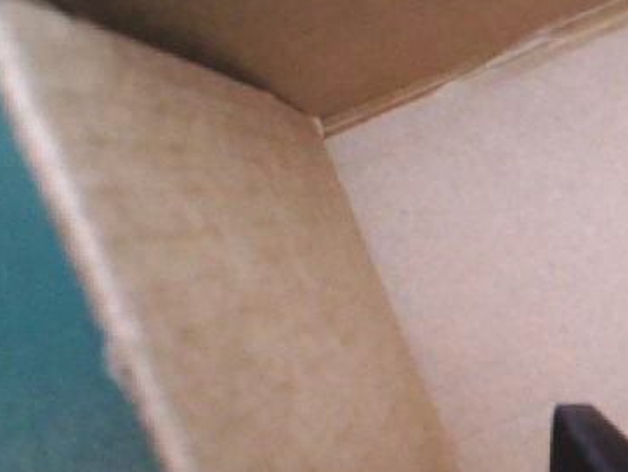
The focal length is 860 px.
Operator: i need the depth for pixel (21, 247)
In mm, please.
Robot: roughly 189mm
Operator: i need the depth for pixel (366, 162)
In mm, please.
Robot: roughly 179mm
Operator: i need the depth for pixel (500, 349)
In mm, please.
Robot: roughly 174mm
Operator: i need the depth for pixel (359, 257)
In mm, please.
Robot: roughly 169mm
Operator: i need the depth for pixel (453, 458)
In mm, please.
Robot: roughly 172mm
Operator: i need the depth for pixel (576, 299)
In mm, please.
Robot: roughly 173mm
